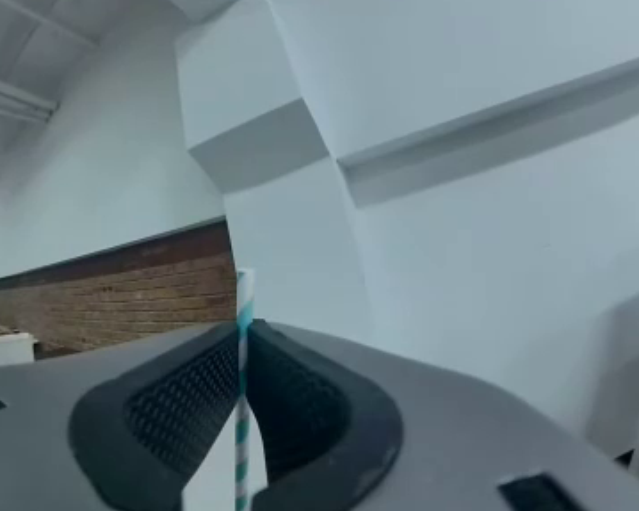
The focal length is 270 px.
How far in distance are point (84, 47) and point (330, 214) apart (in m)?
2.324

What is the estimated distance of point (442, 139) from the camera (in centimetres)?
84.6

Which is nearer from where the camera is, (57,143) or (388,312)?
(388,312)

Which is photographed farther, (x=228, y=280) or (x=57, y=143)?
(x=57, y=143)

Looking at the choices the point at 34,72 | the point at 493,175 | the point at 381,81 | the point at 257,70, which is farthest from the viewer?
the point at 34,72

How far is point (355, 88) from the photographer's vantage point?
75.1 centimetres

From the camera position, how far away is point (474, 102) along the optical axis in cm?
67.4

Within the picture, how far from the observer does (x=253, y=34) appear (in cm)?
63.6

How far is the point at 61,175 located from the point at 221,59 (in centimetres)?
159.3

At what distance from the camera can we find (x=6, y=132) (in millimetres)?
1489

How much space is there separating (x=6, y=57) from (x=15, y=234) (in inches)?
65.12

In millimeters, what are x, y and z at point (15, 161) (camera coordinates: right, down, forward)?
(-3160, -800, 1575)

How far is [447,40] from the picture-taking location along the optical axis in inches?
26.22

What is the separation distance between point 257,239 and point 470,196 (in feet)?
2.279

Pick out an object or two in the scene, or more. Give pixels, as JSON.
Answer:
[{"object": "striped paper straw", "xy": [244, 410]}]

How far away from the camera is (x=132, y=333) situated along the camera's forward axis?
4.168 ft

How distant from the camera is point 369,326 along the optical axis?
2.536ft

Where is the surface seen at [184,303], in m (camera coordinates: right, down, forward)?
(-0.604, 0.246, 1.161)
